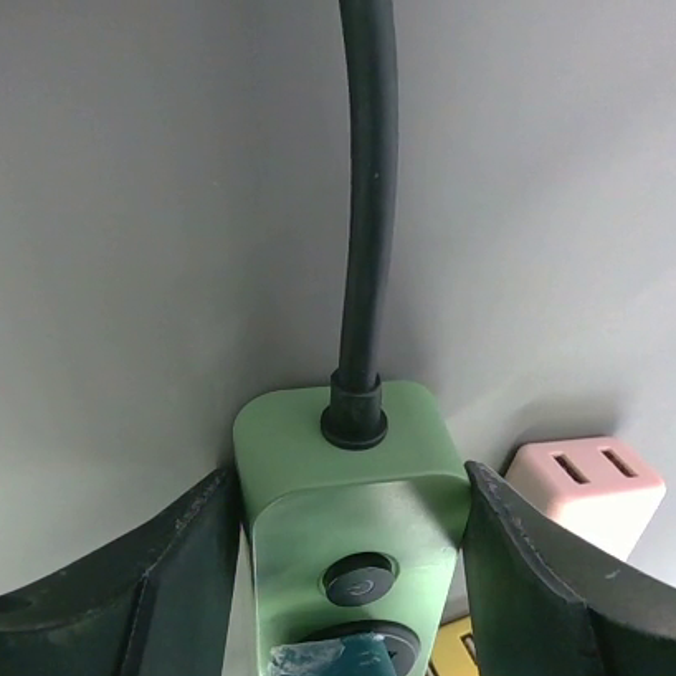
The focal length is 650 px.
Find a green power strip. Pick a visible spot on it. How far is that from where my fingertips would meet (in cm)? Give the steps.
Where the fingertips would meet: at (348, 481), depth ≈ 14.9 cm
Green power strip: at (323, 503), depth ≈ 11.8 cm
Forward = object depth − fingertip depth = 11.8 − 14.9 = -3.1 cm
Right of the fingertips ≈ -0.5 cm
Down from the fingertips ≈ 0.0 cm
Straight-line distance = √(forward² + right² + down²) = √((-3.1)² + (-0.5)² + 0.0²) = 3.1 cm
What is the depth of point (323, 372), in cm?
13.9
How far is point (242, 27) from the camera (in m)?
0.093
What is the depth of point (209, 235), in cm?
11.1
